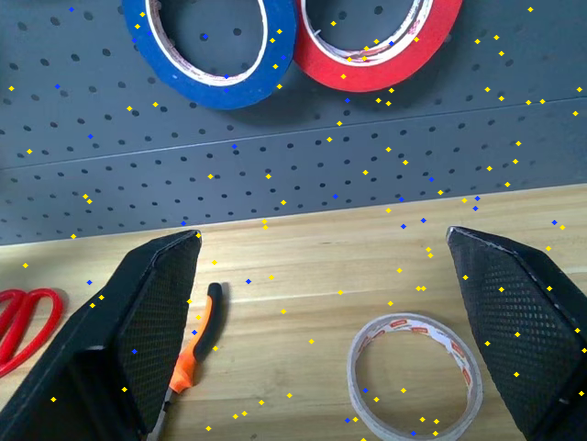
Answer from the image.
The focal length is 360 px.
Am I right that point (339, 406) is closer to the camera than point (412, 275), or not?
yes
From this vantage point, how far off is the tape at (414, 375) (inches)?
about 10.4 inches
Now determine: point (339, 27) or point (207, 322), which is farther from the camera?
point (207, 322)
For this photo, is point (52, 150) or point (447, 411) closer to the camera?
point (447, 411)
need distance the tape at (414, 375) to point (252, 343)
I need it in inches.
about 5.0 inches
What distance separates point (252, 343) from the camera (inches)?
about 11.8 inches
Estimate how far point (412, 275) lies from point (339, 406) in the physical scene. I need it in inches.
about 5.1 inches
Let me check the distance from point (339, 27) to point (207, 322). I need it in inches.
about 9.9 inches
